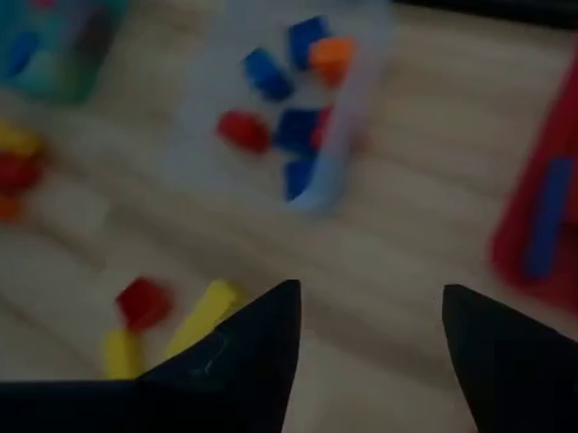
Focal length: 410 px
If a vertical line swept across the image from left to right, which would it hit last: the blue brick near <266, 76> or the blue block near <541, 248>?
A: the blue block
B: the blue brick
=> A: the blue block
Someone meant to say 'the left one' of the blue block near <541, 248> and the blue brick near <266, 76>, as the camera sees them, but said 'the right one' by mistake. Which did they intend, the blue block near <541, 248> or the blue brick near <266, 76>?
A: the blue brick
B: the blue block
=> A: the blue brick
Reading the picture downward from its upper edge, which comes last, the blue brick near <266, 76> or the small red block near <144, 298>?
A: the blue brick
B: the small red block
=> B: the small red block
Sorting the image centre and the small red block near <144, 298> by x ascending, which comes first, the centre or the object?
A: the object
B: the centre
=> A: the object
